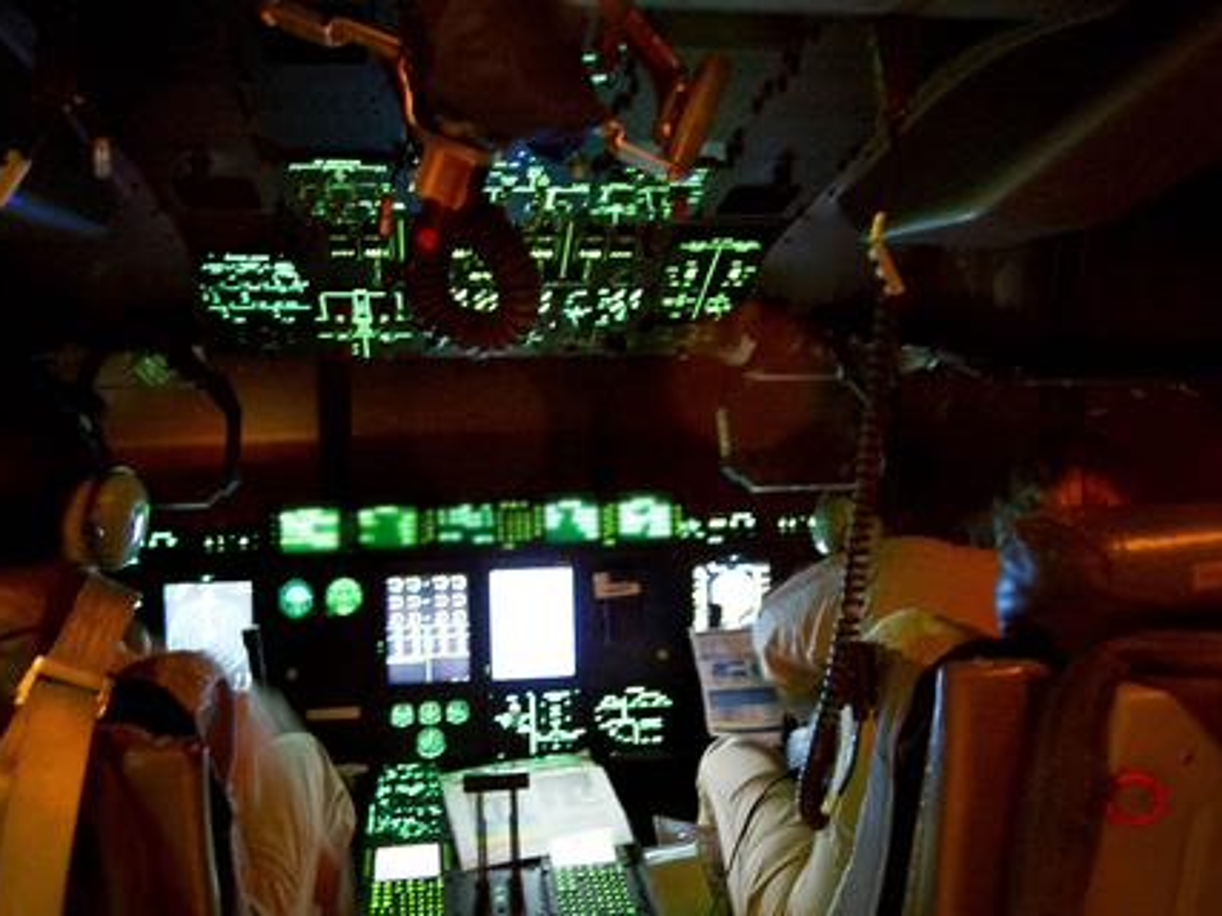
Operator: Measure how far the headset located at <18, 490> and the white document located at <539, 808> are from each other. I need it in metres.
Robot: Roughly 0.758 m in a straight line.
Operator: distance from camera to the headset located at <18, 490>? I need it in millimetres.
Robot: Approximately 983 mm.
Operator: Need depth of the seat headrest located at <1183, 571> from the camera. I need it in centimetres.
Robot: Depth: 85.4 cm.
